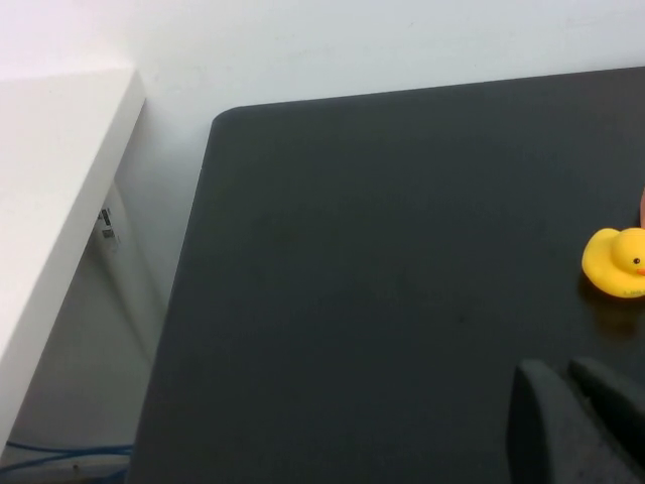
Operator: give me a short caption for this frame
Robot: A mostly empty dark tabletop next to a white wall.
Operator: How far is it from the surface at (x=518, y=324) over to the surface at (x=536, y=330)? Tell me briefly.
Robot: approx 1.1 centimeters
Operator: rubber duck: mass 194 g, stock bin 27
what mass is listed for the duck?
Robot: 194 g
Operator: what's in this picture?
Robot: A dark table against a white wall, with a small yellow rubber duck at the right edge, a white surface on the left and dark gripper fingers at the bottom right.
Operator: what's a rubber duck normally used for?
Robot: as a bath toy
